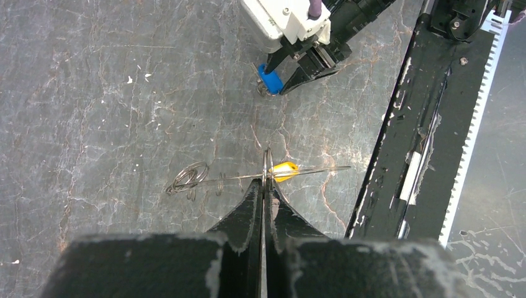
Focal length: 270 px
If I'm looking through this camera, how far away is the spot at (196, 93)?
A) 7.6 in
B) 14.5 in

B

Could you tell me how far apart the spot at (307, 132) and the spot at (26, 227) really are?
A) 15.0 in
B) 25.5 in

A

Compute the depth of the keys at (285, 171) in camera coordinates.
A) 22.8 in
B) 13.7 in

B

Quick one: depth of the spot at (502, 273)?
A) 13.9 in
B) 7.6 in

A

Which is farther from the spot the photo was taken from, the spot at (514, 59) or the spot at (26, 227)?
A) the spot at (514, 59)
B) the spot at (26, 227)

A

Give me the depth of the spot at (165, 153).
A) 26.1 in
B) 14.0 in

B

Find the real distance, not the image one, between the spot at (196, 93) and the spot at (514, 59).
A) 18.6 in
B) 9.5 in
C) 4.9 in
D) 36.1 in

A

